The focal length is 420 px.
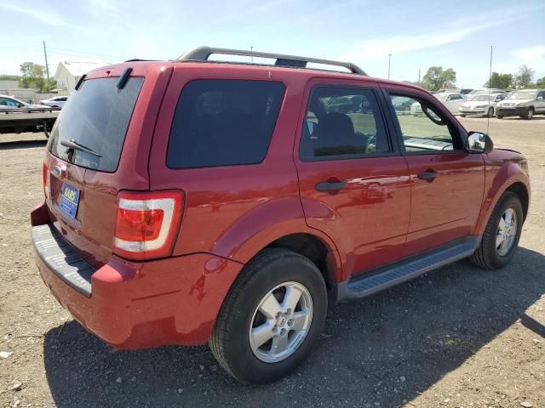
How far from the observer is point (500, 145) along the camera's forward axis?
1398 centimetres

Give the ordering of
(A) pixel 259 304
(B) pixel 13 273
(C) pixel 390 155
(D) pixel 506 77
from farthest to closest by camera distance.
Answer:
(D) pixel 506 77 > (B) pixel 13 273 > (C) pixel 390 155 > (A) pixel 259 304

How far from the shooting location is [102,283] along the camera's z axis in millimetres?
1995

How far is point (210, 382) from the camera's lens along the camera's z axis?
8.61 ft

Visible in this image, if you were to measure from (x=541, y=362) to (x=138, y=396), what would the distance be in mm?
2665

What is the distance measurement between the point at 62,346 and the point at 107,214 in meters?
1.42

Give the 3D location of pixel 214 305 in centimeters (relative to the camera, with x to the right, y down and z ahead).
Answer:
(-31, 54, 222)

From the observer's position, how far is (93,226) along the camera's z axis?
2248 mm

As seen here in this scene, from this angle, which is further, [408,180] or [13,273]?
[13,273]

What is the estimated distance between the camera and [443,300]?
373 cm

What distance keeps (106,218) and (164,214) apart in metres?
0.34

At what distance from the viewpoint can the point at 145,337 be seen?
212 centimetres

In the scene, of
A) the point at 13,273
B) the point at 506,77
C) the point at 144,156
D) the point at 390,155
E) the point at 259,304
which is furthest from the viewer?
the point at 506,77

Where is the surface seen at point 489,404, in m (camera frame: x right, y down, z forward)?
(1.28, 1.18, 2.47)

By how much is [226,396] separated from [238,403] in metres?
0.09

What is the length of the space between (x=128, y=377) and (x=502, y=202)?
3769 mm

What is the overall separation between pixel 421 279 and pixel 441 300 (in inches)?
17.1

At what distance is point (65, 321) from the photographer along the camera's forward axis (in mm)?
3238

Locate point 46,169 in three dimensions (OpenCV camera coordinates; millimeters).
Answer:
(-1608, -245, 2980)

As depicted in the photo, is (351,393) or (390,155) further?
(390,155)

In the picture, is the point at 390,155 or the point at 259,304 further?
the point at 390,155

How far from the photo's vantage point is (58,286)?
2.39m

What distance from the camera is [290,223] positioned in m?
2.43
